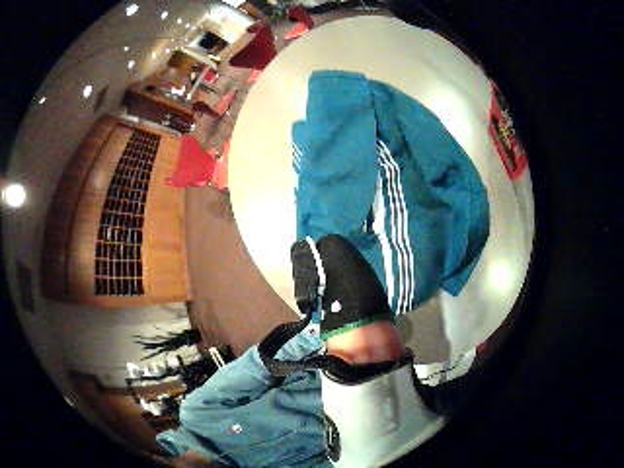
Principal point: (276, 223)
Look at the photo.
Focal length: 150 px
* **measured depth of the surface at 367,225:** 161 mm
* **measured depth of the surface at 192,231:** 2492 mm
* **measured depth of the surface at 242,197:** 360 mm
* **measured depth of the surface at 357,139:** 172 mm
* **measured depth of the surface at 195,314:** 2195 mm
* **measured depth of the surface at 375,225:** 152 mm
